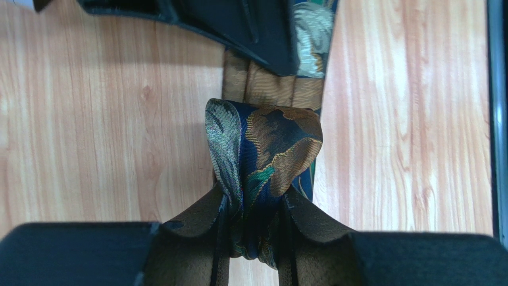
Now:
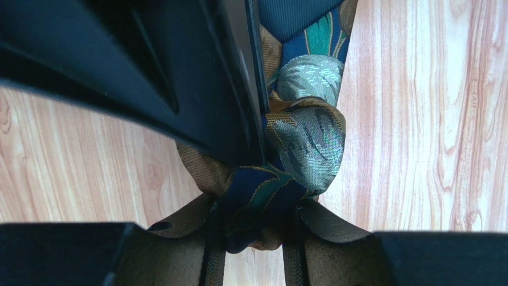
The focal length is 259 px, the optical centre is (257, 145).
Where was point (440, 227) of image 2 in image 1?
[405, 204]
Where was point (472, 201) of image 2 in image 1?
[425, 179]
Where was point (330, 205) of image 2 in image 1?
[317, 187]
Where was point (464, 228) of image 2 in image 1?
[423, 203]
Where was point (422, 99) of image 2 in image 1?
[381, 96]
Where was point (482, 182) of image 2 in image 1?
[430, 163]
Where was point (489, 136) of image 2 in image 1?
[429, 126]
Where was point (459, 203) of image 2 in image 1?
[416, 181]
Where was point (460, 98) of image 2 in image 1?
[407, 96]
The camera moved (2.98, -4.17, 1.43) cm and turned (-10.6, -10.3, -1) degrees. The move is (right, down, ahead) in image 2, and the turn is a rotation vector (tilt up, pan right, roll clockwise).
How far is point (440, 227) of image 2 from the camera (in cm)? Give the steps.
In image 1: (405, 204)
Lens distortion: small
With the camera's turn undone = (405, 204) rotated by (10.6, 10.3, 1) degrees = (468, 163)
Disparity in y = 163 - 227 = -64 px
Pixels from centre = 163 - 145 = 18 px
Depth = (focal length · move down - pixels from centre · move ahead) / disparity = (259 · (-4.17) - 18 · 1.43) / (-64) = (-1080.03 - 25.74) / (-64) = -1105.77 / (-64) = 17.3 cm
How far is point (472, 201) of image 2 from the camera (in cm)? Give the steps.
In image 1: (425, 179)
Lens distortion: small
With the camera's turn undone = (425, 179) rotated by (10.6, 10.3, 1) degrees = (498, 136)
Disparity in y = 136 - 201 = -65 px
Pixels from centre = 136 - 145 = -9 px
Depth = (focal length · move down - pixels from centre · move ahead) / disparity = (259 · (-4.17) - (-9) · 1.43) / (-65) = (-1080.03 - (-12.87)) / (-65) = -1067.16 / (-65) = 16.4 cm
